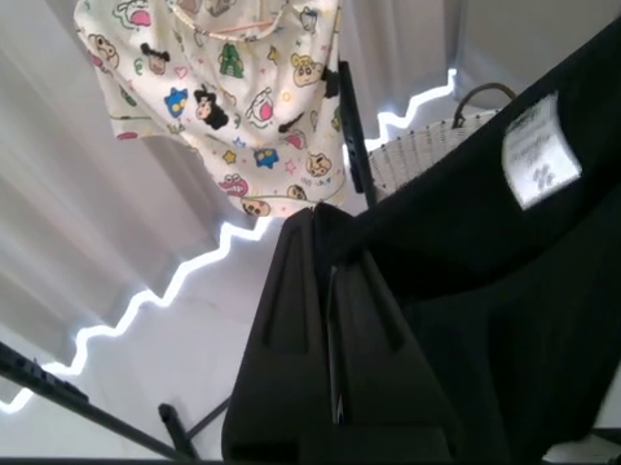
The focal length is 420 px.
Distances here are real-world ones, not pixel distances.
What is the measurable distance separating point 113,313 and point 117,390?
9.79 inches

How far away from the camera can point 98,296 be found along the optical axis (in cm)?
128.1

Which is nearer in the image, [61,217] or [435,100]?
[61,217]

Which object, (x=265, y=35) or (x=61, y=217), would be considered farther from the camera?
(x=61, y=217)

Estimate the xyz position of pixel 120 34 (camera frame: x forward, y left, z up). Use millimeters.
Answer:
(561, 262, 275)

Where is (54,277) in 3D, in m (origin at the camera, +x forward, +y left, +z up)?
(1.167, 0.746, -0.131)

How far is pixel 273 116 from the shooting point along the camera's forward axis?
1.818 ft

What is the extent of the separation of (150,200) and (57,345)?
54.7 centimetres

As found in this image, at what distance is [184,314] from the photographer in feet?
4.383

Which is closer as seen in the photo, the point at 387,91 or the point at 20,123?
the point at 20,123

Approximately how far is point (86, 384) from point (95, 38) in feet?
3.518

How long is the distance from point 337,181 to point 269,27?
25.6 cm

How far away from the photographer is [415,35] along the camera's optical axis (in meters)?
1.522

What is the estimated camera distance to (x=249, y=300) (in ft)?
4.343

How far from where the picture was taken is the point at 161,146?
115.6 centimetres

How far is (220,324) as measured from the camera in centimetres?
128.8

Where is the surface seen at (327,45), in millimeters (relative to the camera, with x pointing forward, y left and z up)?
(490, -19, 216)

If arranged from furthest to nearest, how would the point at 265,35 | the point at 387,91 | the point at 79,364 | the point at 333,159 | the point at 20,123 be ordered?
the point at 387,91 → the point at 79,364 → the point at 20,123 → the point at 333,159 → the point at 265,35

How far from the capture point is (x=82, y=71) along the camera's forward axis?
947 mm

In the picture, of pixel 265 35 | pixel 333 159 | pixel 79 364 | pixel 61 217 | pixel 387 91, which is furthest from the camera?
pixel 387 91

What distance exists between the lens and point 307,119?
58.3 cm

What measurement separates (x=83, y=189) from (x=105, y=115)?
21.1cm

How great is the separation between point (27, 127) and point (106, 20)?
546 mm
